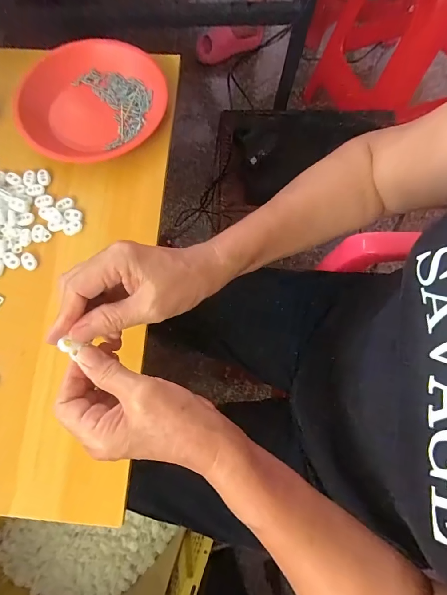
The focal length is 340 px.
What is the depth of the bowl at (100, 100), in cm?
44.2
